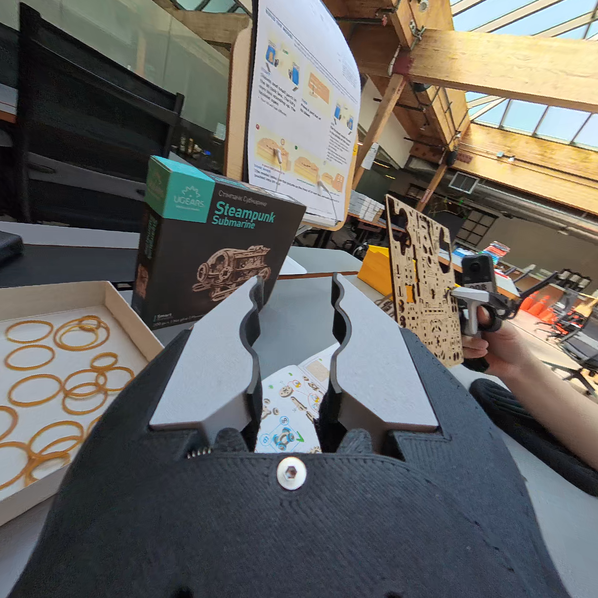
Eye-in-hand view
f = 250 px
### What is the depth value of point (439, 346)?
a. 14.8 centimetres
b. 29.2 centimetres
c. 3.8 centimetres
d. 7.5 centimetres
b

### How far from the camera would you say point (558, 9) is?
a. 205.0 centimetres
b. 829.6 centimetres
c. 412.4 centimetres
c

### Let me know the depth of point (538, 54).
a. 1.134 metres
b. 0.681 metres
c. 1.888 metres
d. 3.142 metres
d

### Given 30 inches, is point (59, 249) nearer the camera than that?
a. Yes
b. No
a

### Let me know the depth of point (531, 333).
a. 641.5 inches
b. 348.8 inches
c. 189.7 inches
c

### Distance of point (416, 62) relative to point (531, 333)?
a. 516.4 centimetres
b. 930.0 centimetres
a

